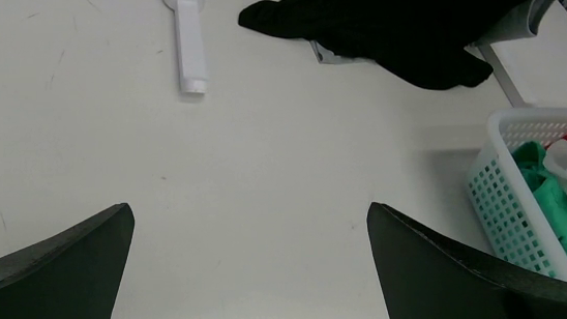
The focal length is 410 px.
Question: Is the basket near (510, 189) less than 50 cm from where the fingers end?
Answer: yep

